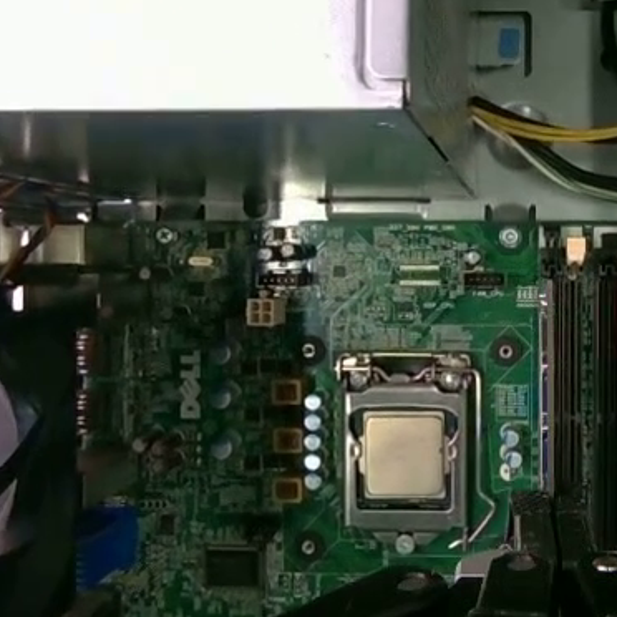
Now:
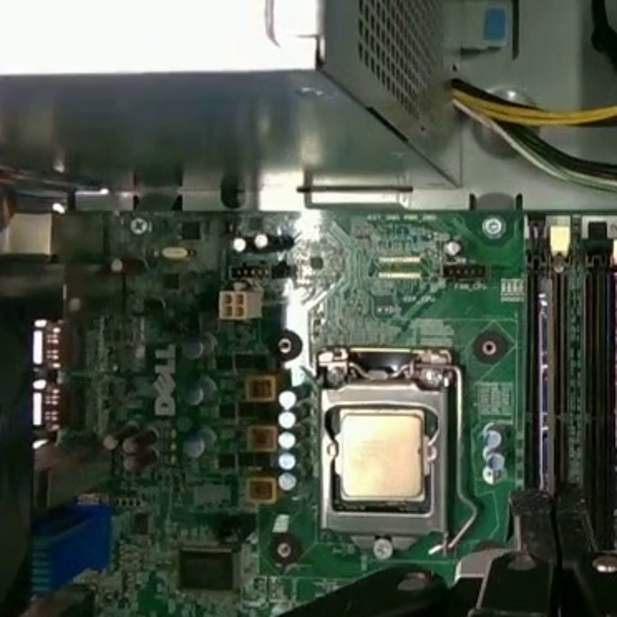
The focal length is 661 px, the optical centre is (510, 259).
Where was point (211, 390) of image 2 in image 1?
[236, 394]
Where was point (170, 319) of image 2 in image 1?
[195, 325]
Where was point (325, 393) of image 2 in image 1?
[349, 397]
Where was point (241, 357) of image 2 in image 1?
[265, 361]
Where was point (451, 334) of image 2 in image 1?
[470, 339]
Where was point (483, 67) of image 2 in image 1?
[498, 83]
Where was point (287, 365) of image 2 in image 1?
[311, 369]
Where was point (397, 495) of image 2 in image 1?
[418, 493]
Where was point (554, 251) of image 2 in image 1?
[570, 260]
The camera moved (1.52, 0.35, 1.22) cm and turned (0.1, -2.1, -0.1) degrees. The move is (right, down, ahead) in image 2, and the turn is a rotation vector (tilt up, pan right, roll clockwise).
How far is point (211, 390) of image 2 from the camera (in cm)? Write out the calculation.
In image 1: (236, 394)
Lens distortion: small
Corrected for the turn = (236, 394) rotated by (-0.1, 2.1, 0.1) degrees = (264, 393)
Shift in x = 264 - 211 = 53 px
Pixels from centre = 264 - 510 = -246 px
Depth = (focal length * move right - pixels from centre * move ahead) / shift = (661 * 1.52 - (-246) * 1.22) / 53 = (1004.72 - (-300.12)) / 53 = 1304.84 / 53 = 24.6 cm
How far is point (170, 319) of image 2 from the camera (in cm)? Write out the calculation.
In image 1: (195, 325)
Lens distortion: small
Corrected for the turn = (195, 325) rotated by (-0.1, 2.1, 0.1) degrees = (224, 325)
Shift in x = 224 - 170 = 54 px
Pixels from centre = 224 - 510 = -286 px
Depth = (focal length * move right - pixels from centre * move ahead) / shift = (661 * 1.52 - (-286) * 1.22) / 54 = (1004.72 - (-348.92)) / 54 = 1353.64 / 54 = 25.1 cm
